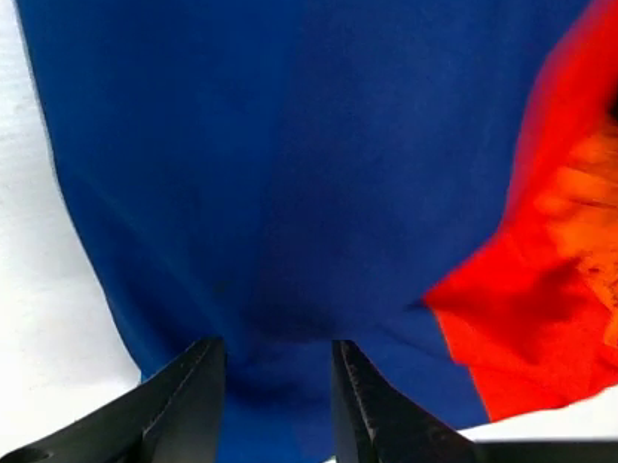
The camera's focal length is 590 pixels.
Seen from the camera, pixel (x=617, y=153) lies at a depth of 20.8 centimetres.
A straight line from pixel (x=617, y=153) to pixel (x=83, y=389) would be 22.6 centimetres long.
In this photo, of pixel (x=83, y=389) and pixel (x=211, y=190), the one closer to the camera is pixel (x=211, y=190).
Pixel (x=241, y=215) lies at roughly 18.7 centimetres from the camera.
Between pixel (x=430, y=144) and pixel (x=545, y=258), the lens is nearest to pixel (x=430, y=144).
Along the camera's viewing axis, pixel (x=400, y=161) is 19.0 centimetres out.
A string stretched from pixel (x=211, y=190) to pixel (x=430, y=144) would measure 7.1 centimetres.
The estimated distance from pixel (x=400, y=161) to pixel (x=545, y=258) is 8.0 centimetres.
